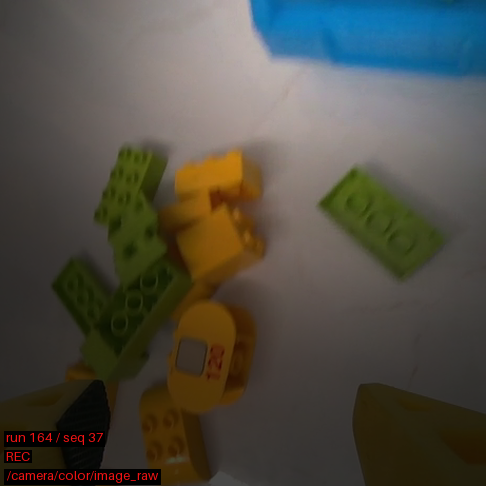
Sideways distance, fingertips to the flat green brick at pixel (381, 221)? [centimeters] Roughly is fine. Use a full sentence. The left/right gap between the gripper fingers and the flat green brick at pixel (381, 221) measures 8 centimeters right.
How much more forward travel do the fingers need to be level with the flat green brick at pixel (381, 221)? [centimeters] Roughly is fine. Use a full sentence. Ignoring sideways offset, the flat green brick at pixel (381, 221) is ahead of the fingertips along the gripper's pointing direction by 14 centimeters.
